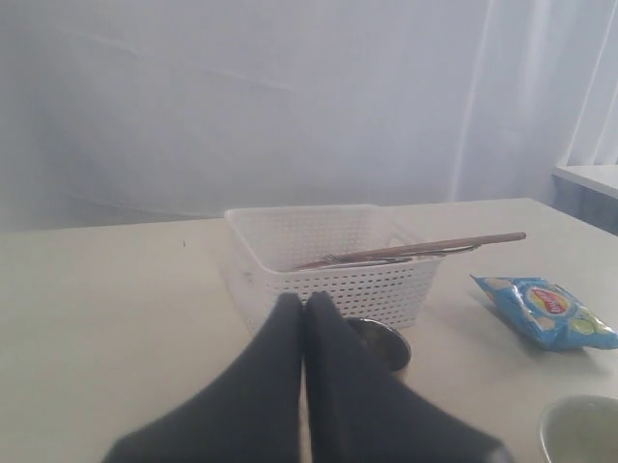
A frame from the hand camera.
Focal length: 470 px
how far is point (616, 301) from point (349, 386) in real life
approximately 76.1 cm
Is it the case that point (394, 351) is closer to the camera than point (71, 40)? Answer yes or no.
yes
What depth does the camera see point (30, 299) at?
approximately 49.1 cm
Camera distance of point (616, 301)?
approximately 68.8 cm
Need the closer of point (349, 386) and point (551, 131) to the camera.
point (349, 386)
